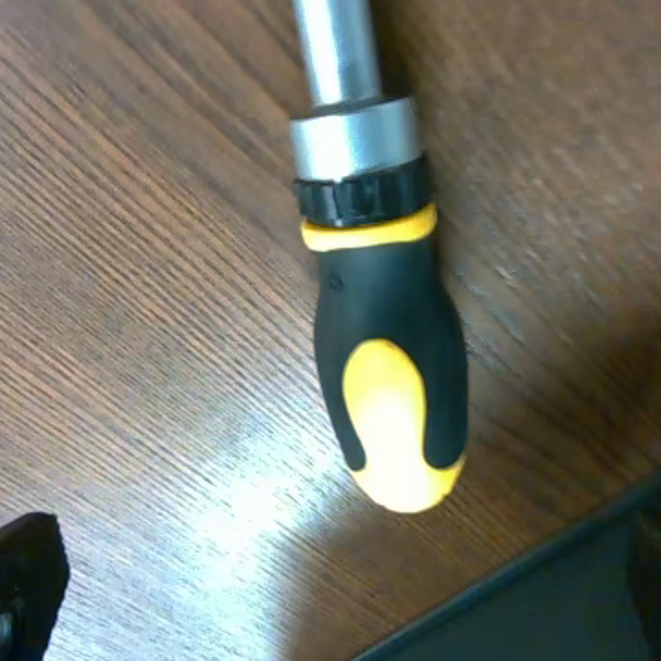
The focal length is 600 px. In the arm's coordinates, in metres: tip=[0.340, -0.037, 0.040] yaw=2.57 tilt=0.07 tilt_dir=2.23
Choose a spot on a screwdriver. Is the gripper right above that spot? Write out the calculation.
Screwdriver: pixel (392, 357)
Spot straight below the gripper: (336, 439)
Gap right in the image ≈ 0.009 m
Gap up in the image ≈ 0.020 m
Image right, in the arm's axes = (cos(yaw), sin(yaw)) = (cos(2.57), sin(2.57)) = (-0.841, 0.541)
Image up, in the arm's axes = (-sin(yaw), cos(yaw)) = (-0.541, -0.841)
Move = gap right * image right + gap up * image up = 0.009 * (-0.841, 0.541) + 0.020 * (-0.541, -0.841) = (-0.018, -0.012) m
New position = tip + move = (0.340, -0.037) + (-0.018, -0.012) = (0.322, -0.049) m
Distance to move = sqrt((-0.018)^2 + (-0.012)^2) = 0.022 m
Lined up (within 0.02 m)? 0.022 >= 0.02, so no
